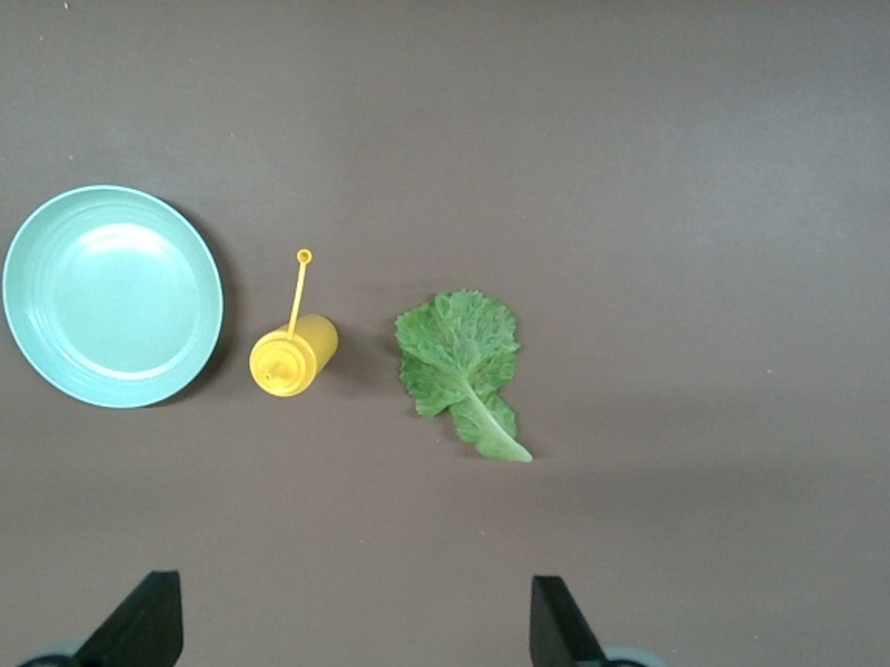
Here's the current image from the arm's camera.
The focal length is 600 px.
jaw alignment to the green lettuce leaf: right by 0.064 m, up by 0.045 m
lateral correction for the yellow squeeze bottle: left
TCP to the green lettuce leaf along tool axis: 0.386 m
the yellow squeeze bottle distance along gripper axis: 0.254 m
